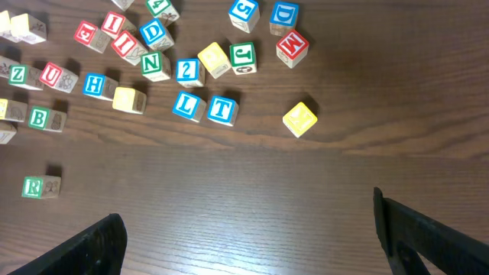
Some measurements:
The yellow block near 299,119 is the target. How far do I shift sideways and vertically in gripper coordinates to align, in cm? In the end effector's frame, pointing the fingers straight at the yellow block near 299,119 calls for a shift of 6.7cm to the right and 3.2cm down.
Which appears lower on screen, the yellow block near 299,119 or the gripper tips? In the 2D image, the gripper tips appear lower than the yellow block near 299,119.
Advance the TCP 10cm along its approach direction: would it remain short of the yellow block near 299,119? yes
